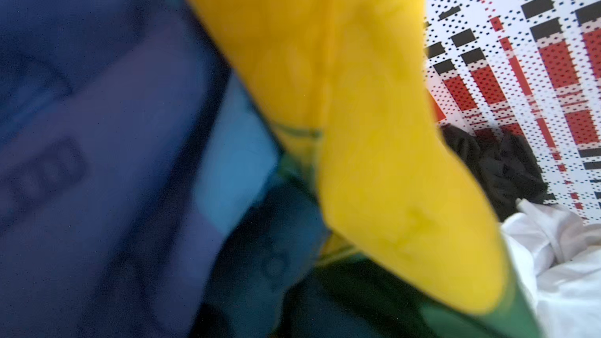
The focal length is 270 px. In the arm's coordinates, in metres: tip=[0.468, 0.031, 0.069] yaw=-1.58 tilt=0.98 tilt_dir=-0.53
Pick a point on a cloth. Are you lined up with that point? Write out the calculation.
Cloth: pixel (575, 262)
Spot straight below the gripper: (261, 297)
Gap right in the image ≈ 0.411 m
Gap up in the image ≈ -0.003 m
Image right, in the arm's axes = (cos(yaw), sin(yaw)) = (cos(-1.58), sin(-1.58)) = (-0.009, -1.000)
Image up, in the arm's axes = (-sin(yaw), cos(yaw)) = (1.000, -0.009)
Move = gap right * image right + gap up * image up = 0.411 * (-0.009, -1.000) + (-0.003) * (1.000, -0.009) = (-0.007, -0.411) m
Target = tip + move = (0.468, 0.031) + (-0.007, -0.411) = (0.461, -0.380) m
Distance to move = sqrt((-0.007)^2 + (-0.411)^2) = 0.411 m
Lined up (within 0.02 m)? 0.411 >= 0.02, so no
